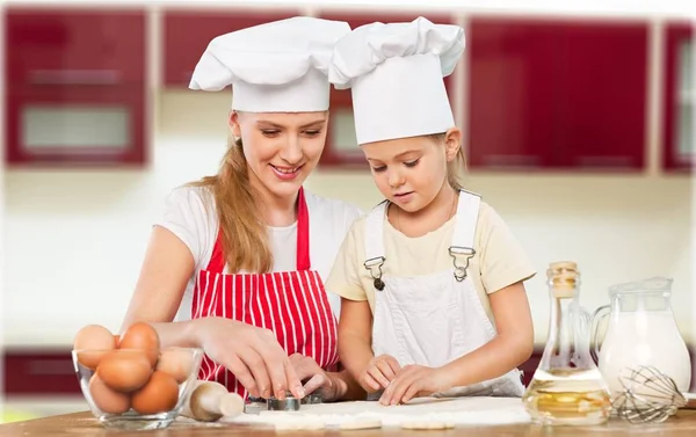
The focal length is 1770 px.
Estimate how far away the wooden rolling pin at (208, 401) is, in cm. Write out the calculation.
Edge pixels: (182, 410), (243, 410)
Physical size: about 8.7 cm
Size in pixels = 243 - 182 = 61 px
Depth = focal length * physical size / size in pixels = 1770 * 8.7 / 61 = 252.4 cm
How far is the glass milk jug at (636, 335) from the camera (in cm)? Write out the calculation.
Edge pixels: (620, 283), (620, 391)
Physical size: about 15.4 cm
Size in pixels = 391 - 283 = 108 px
Depth = focal length * physical size / size in pixels = 1770 * 15.4 / 108 = 252.4 cm
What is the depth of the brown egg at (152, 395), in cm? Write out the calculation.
Edge pixels: (131, 396), (178, 396)
Physical size: about 6.2 cm
Size in pixels = 178 - 131 = 47 px
Depth = focal length * physical size / size in pixels = 1770 * 6.2 / 47 = 233.5 cm
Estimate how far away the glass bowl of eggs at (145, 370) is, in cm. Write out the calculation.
Edge pixels: (71, 352), (202, 352)
Physical size: about 17.6 cm
Size in pixels = 202 - 71 = 131 px
Depth = focal length * physical size / size in pixels = 1770 * 17.6 / 131 = 237.8 cm
